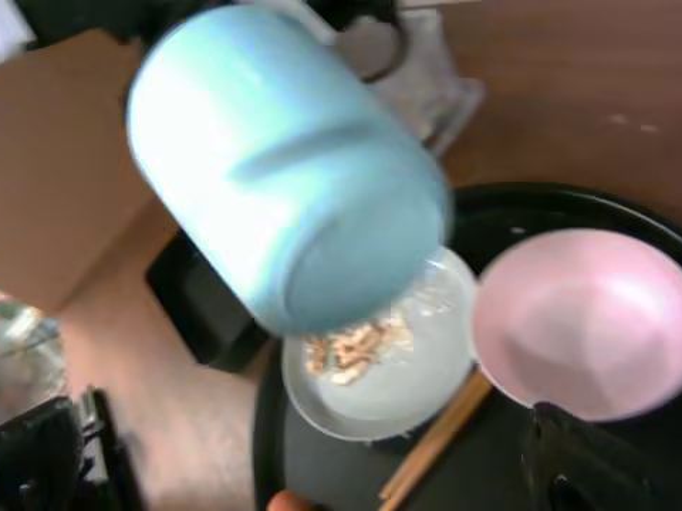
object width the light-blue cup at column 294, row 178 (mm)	61
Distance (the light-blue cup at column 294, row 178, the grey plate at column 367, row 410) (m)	0.307
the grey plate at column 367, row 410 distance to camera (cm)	37.4
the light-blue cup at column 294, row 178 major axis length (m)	0.100
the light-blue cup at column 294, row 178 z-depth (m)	0.109
